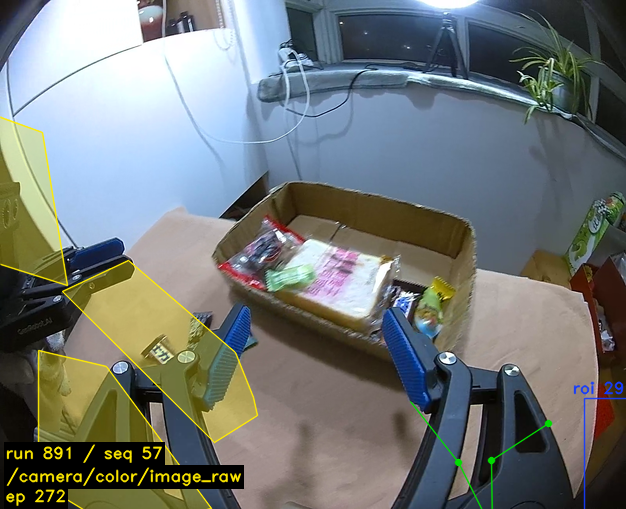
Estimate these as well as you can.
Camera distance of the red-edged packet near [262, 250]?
approximately 244 mm

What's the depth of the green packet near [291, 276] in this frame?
approximately 235 mm

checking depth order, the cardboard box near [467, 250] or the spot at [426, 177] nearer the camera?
the cardboard box near [467, 250]

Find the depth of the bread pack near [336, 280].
approximately 232 mm

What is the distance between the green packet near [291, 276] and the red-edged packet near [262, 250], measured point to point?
approximately 41 mm

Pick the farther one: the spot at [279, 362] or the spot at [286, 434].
the spot at [279, 362]

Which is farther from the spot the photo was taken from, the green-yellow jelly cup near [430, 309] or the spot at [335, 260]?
the spot at [335, 260]

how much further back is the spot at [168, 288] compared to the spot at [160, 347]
approximately 86 mm

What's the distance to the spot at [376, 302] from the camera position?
approximately 215 mm

